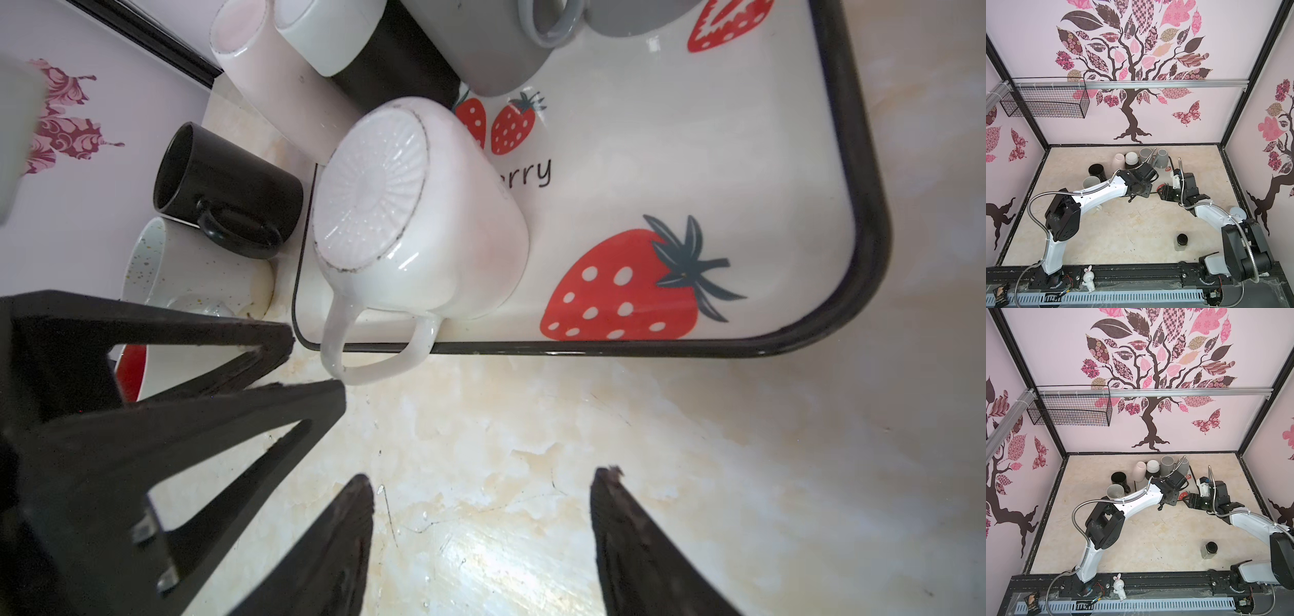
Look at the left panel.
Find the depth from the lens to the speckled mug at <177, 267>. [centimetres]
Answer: 28.1
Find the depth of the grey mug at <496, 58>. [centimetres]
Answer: 21.4
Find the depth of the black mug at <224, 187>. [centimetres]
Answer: 30.3
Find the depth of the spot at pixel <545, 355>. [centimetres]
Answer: 17.2
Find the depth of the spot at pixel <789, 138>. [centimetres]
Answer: 14.7
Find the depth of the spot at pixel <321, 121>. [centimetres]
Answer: 27.8
